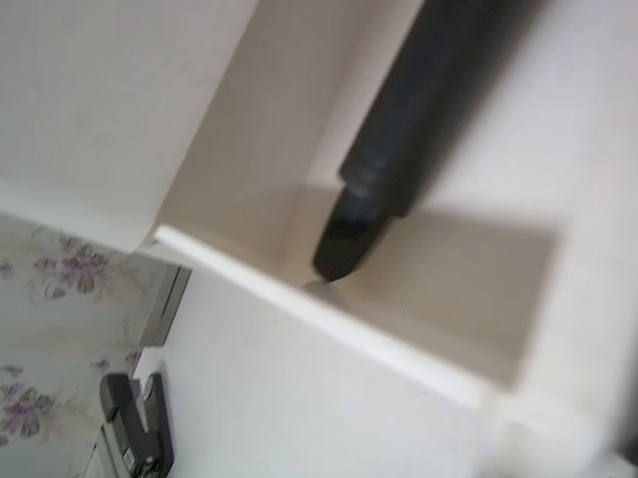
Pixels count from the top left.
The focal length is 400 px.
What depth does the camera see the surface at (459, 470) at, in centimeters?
I'd say 18.5 cm.
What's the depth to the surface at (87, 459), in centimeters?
Depth: 69.4 cm.
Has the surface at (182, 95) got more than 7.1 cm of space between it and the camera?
Yes
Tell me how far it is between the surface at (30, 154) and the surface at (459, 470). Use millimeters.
209 mm or so.
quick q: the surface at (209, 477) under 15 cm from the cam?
No
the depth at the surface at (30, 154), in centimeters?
It's about 14.2 cm away.
